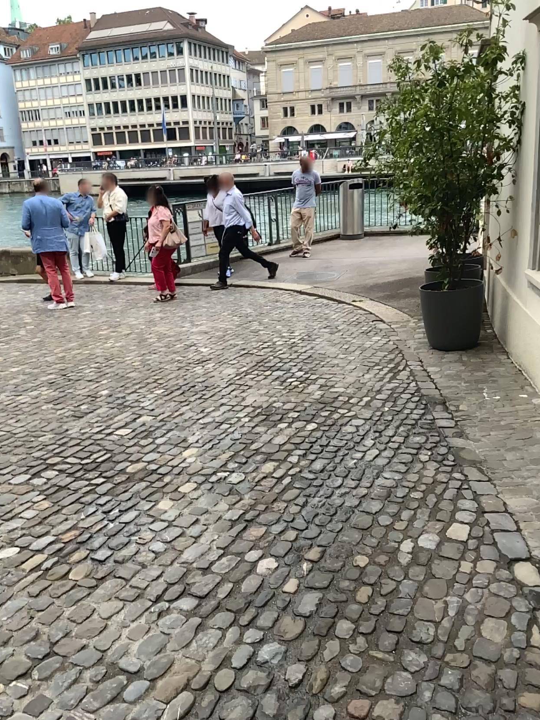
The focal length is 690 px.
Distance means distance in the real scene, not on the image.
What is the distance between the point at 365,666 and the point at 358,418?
2351 mm

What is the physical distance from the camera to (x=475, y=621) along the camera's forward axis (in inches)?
97.3

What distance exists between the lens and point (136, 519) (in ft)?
10.8

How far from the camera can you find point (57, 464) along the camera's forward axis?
3960 millimetres

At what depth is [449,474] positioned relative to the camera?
3.67m

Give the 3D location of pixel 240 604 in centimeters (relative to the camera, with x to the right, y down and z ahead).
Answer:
(-11, 93, 261)

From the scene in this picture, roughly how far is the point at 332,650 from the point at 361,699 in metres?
0.24

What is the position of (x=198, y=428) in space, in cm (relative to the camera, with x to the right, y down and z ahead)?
(-46, 44, 441)

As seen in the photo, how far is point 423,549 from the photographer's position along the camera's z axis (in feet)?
9.69

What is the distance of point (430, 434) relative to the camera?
421cm

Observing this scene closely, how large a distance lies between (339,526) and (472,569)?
63cm

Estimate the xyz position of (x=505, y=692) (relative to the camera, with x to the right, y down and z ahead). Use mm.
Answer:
(722, 1022, 2126)

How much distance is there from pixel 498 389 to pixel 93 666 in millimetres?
3541

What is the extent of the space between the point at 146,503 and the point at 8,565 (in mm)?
733

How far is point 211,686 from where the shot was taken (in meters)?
2.19

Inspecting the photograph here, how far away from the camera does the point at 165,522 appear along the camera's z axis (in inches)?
128

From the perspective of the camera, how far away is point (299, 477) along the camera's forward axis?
3685mm
